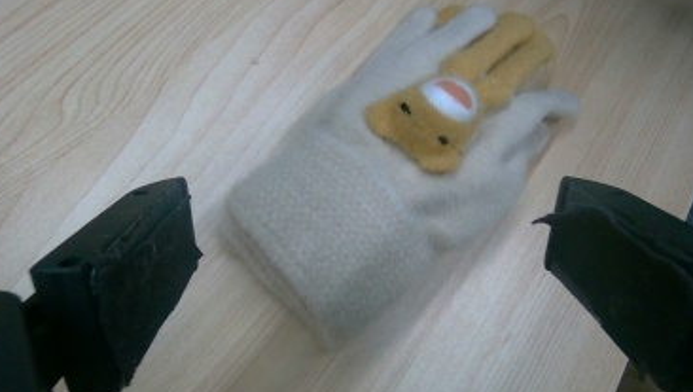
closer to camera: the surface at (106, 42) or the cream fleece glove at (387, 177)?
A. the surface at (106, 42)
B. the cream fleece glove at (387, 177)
B
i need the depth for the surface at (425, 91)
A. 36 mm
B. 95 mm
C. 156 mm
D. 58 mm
C
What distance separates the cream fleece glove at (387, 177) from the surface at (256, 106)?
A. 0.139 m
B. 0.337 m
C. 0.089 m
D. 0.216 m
C
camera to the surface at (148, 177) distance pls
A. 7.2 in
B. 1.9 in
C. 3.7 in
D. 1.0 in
A
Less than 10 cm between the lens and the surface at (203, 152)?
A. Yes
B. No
B
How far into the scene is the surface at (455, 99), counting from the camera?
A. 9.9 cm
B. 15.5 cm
B
